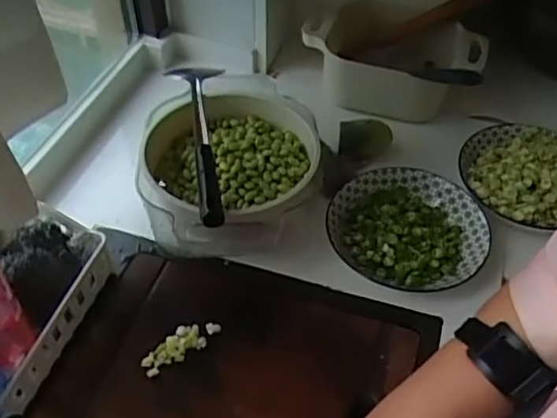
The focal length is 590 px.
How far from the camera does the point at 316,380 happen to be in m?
0.640

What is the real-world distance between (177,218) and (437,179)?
1.190 ft

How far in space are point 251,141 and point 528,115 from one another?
19.72 inches

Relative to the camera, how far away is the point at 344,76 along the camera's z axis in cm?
92.9

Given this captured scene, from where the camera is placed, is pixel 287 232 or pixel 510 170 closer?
pixel 287 232

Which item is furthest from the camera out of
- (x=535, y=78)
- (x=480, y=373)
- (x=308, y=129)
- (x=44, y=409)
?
(x=535, y=78)

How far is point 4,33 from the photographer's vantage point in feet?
1.850

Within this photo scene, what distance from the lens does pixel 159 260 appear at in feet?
2.432

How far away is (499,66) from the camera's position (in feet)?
3.016

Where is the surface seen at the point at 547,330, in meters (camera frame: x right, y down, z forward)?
(0.184, 0.083, 0.396)

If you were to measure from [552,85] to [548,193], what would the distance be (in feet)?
0.916

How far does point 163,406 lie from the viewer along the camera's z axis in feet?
2.049

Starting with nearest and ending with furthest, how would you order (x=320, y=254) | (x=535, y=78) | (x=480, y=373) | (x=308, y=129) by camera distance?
(x=480, y=373), (x=320, y=254), (x=308, y=129), (x=535, y=78)

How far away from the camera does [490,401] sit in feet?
1.329

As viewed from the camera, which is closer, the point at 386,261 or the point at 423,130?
the point at 386,261

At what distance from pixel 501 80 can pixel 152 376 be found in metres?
0.675

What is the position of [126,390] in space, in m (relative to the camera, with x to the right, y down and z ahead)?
(-0.160, 0.192, 0.635)

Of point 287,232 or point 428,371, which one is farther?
point 287,232

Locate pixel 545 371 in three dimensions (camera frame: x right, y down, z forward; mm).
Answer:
(183, 111, 396)

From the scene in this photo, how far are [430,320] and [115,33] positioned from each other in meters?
0.709

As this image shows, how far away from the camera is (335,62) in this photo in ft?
2.938

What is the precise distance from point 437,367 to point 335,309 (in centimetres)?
27.6

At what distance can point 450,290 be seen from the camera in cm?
69.5
